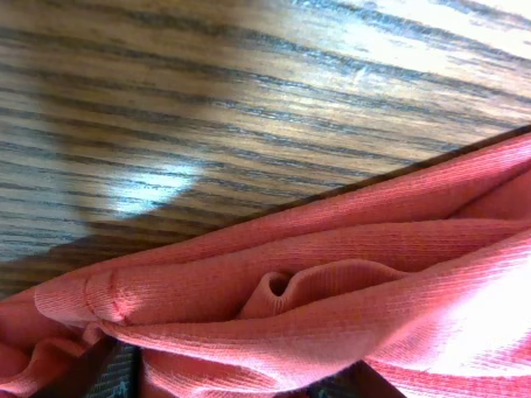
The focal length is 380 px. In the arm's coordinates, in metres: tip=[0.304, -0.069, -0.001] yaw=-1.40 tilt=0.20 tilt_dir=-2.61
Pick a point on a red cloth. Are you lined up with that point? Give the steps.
Red cloth: pixel (423, 274)
Going straight down, the gripper lands at: (221, 345)
Error right in the picture ≈ 0.035 m
Error up in the picture ≈ 0.036 m
Picture right, in the arm's axes = (cos(yaw), sin(yaw)) = (cos(-1.40), sin(-1.40)) = (0.170, -0.985)
Picture up, in the arm's axes = (-sin(yaw), cos(yaw)) = (0.985, 0.170)
Move = error right × picture right + error up × picture up = 0.035 × (0.170, -0.985) + 0.036 × (0.985, 0.170) = (0.041, -0.028) m
New position = tip + move = (0.304, -0.069) + (0.041, -0.028) = (0.345, -0.097) m
Distance to move = √(0.041² + (-0.028)²) = 0.050 m
Lined up (within 0.02 m)? 0.050 ≥ 0.02, so no
